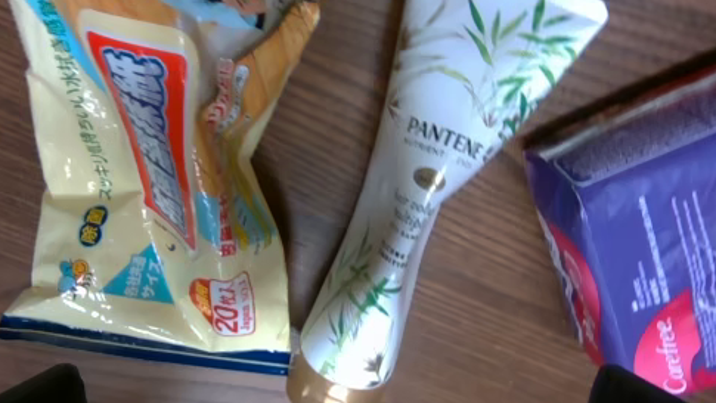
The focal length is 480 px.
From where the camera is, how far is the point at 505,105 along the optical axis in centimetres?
18.3

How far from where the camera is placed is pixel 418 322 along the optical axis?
0.264 metres

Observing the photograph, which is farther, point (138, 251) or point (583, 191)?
point (138, 251)

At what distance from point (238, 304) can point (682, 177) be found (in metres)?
0.183

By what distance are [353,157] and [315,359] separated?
96 mm

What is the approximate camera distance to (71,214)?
8.36 inches

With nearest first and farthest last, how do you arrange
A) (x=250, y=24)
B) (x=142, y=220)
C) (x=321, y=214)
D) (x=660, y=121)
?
(x=250, y=24) < (x=660, y=121) < (x=142, y=220) < (x=321, y=214)

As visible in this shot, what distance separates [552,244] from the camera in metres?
0.227

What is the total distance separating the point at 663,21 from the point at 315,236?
183 mm

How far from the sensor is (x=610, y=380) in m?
0.086

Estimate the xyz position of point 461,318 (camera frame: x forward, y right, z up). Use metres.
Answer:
(0.264, 0.056, -0.064)

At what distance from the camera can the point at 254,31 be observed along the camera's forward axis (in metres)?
0.168

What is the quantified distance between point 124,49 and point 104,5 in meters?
0.015

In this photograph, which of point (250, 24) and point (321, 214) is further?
point (321, 214)

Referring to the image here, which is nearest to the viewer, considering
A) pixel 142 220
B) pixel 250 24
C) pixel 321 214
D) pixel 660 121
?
pixel 250 24

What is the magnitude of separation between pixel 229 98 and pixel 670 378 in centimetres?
22.0

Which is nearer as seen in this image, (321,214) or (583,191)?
(583,191)

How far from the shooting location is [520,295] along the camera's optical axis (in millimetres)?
261

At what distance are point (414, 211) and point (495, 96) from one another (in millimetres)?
51

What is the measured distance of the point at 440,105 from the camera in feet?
0.592

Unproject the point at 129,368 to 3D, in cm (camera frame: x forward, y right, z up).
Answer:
(26.6, -13.3, -9.7)

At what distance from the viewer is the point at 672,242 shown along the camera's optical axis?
18.8 cm

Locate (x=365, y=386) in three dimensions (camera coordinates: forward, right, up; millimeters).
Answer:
(214, 3, -84)
